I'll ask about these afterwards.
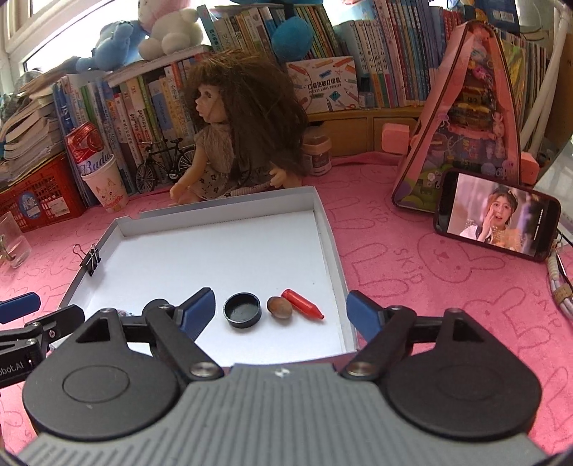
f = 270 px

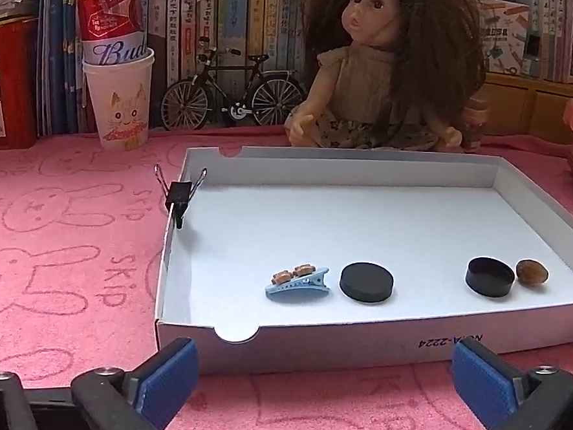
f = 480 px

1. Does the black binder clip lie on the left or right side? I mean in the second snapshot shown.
left
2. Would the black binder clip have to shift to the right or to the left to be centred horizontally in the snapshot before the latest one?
right
